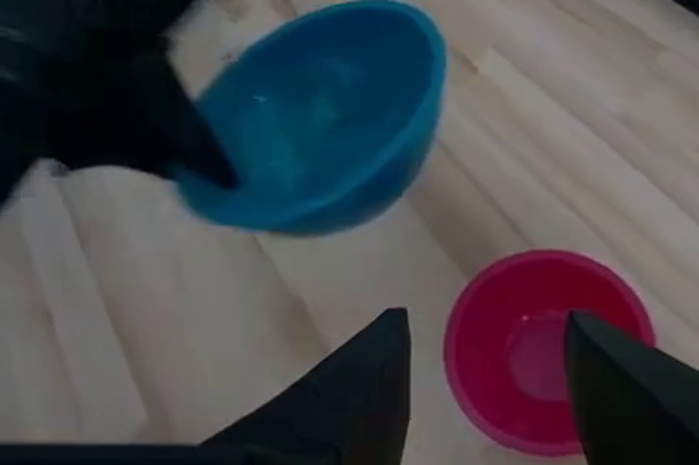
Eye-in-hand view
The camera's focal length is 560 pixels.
Is the gripper going to be short of the pink bowl at (541, 350) even after moving 3 inches in the direction it points?
Yes.
Which way, and how far, should the hand shift sideways to be centered on the pink bowl at (541, 350)?
2 inches to the right.
in gripper frame, up/down to the pink bowl at (541, 350)?
5 inches down.
